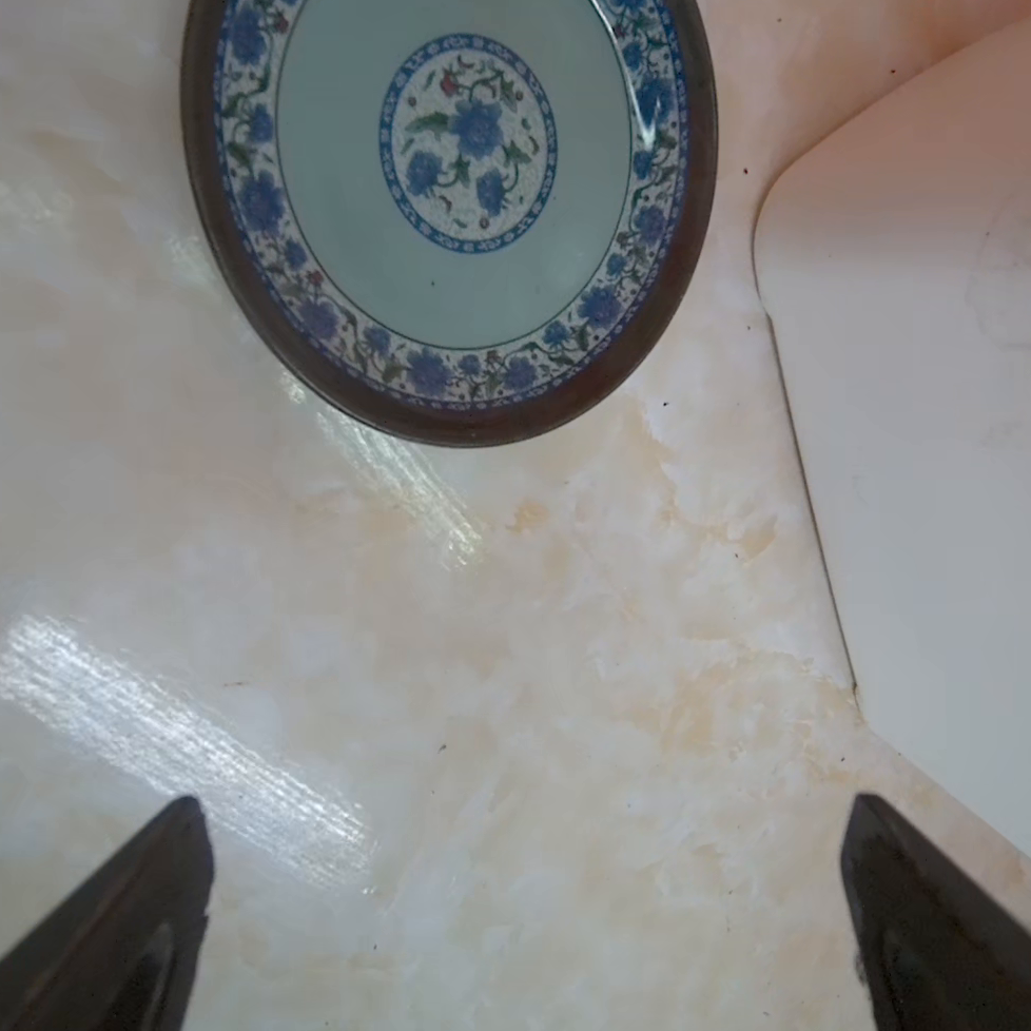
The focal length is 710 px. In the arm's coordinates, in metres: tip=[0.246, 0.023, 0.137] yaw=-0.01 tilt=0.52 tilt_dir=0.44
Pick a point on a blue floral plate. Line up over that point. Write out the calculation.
Blue floral plate: pixel (453, 97)
Going straight down, the gripper lands at: (313, 510)
Offset right in the picture ≈ 0.044 m
Offset up in the picture ≈ 0.106 m
Picture right, in the arm's axes = (cos(yaw), sin(yaw)) = (cos(-0.01), sin(-0.01)) = (1.000, -0.010)
Picture up, in the arm's axes = (-sin(yaw), cos(yaw)) = (0.010, 1.000)
Move = offset right × picture right + offset up × picture up = 0.044 × (1.000, -0.010) + 0.106 × (0.010, 1.000) = (0.045, 0.106) m
Goal = tip + move = (0.246, 0.023) + (0.045, 0.106) = (0.291, 0.129) m
Length of the move = √(0.045² + 0.106²) = 0.115 m
Lined up before the move (within 0.02 m)? 0.115 ≥ 0.02, so no
